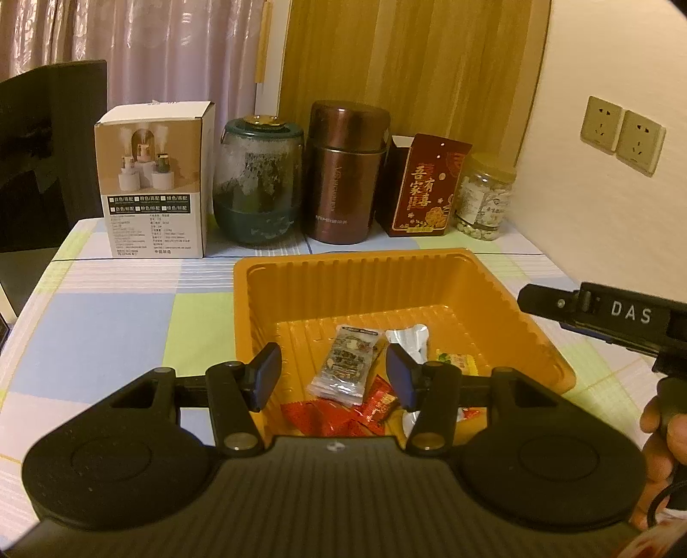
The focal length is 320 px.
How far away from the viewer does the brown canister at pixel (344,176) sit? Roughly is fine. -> Close to 42 centimeters.
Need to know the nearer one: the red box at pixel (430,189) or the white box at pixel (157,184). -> That would be the white box.
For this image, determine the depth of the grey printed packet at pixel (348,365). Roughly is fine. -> Somewhere near 27 centimeters.
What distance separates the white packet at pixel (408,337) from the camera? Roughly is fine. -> Somewhere near 29 centimeters.
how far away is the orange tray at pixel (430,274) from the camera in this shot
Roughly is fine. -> It's 36 centimeters away.
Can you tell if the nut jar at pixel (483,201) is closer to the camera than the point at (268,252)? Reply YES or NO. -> NO
